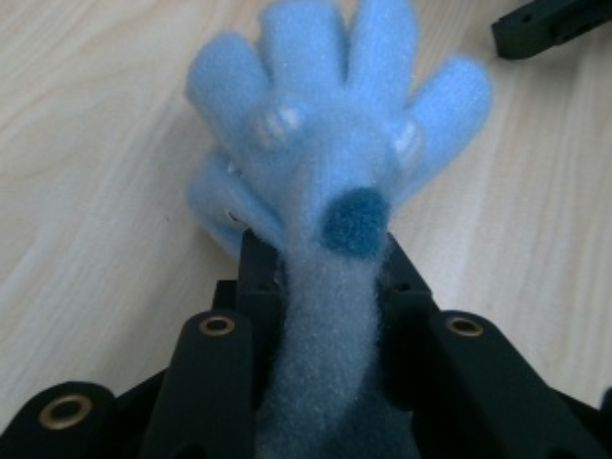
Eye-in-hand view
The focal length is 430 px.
* **distance camera to the toy at (342, 159):** 85 millimetres.
* **nearest pick (point (207, 217), point (513, 277)):** Point (207, 217).
* **distance to point (577, 88) minus distance to point (247, 138):** 102 millimetres.
